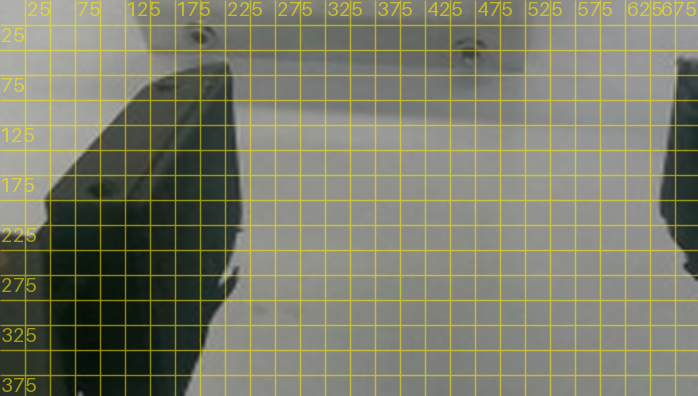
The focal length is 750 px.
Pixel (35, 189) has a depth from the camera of 18 cm.
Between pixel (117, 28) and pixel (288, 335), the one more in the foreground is pixel (288, 335).
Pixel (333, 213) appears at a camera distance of 17 cm.
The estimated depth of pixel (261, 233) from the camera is 17 cm.
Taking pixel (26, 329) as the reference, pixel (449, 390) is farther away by 8 cm.
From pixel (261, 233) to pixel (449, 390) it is 5 cm.
